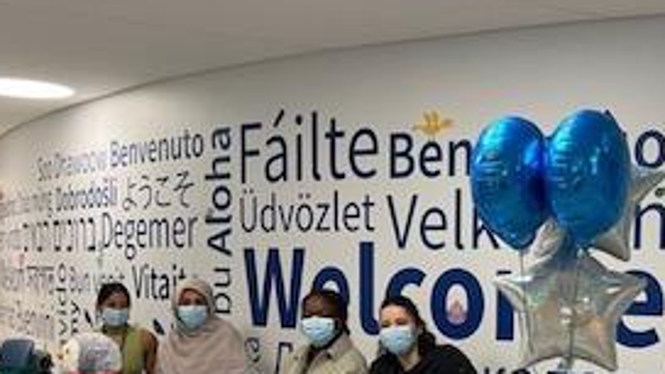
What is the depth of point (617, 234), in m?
2.50
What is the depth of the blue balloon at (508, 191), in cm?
244.7
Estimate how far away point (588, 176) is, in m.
2.29
